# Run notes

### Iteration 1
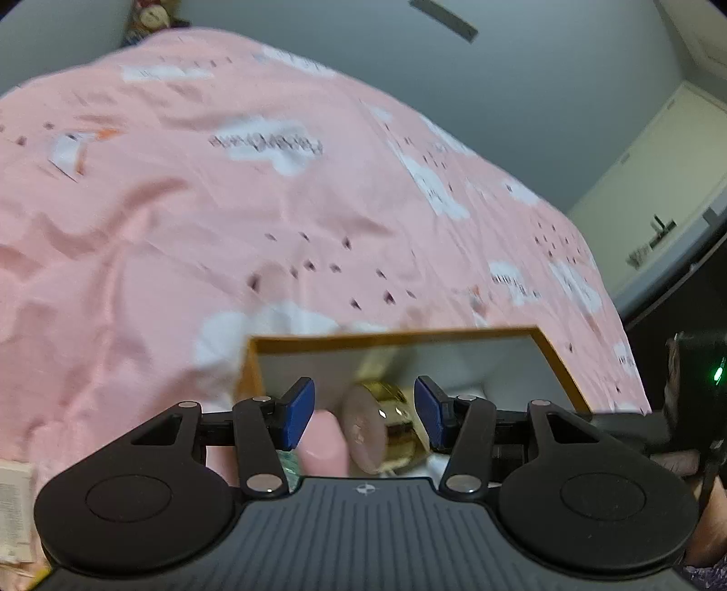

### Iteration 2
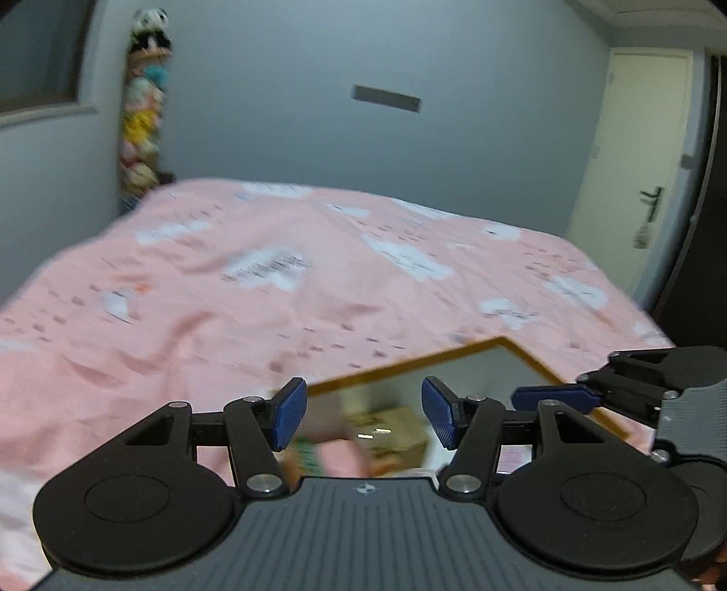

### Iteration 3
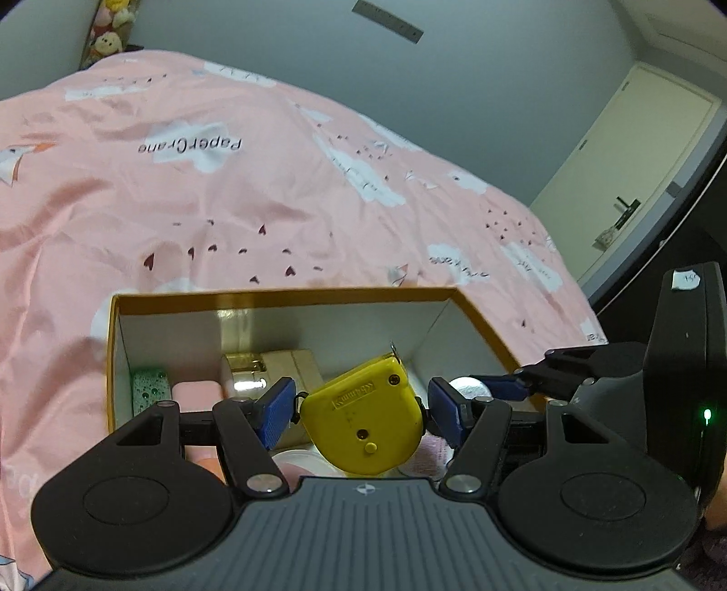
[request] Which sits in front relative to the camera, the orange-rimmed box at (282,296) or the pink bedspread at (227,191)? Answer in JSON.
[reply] {"value": "orange-rimmed box"}
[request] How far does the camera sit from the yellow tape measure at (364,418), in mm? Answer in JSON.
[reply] {"value_mm": 137}
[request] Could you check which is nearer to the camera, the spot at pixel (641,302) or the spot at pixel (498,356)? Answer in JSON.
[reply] {"value": "spot at pixel (498,356)"}
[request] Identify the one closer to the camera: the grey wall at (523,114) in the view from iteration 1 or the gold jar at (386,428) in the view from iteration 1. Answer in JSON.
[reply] {"value": "gold jar"}
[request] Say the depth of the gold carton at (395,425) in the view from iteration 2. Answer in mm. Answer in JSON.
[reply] {"value_mm": 346}
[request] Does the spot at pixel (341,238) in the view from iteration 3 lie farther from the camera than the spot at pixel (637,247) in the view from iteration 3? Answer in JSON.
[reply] {"value": false}
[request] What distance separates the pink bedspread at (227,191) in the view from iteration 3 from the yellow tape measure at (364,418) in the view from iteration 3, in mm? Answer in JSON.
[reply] {"value_mm": 401}
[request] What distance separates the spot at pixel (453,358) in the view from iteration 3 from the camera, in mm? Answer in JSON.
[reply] {"value_mm": 337}
